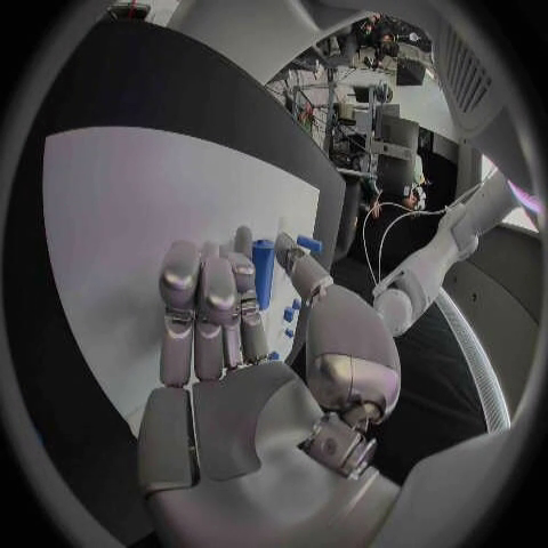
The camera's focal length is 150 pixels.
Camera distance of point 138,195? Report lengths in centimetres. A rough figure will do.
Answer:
The depth is 7 cm.
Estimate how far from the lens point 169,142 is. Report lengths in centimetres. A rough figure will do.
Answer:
Estimated at 7 cm.
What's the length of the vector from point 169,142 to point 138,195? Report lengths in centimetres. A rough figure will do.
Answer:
My estimate is 3 cm.
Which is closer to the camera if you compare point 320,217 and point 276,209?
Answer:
The closer one is point 276,209.
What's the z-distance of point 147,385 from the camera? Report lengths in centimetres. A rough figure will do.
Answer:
10 cm or so.
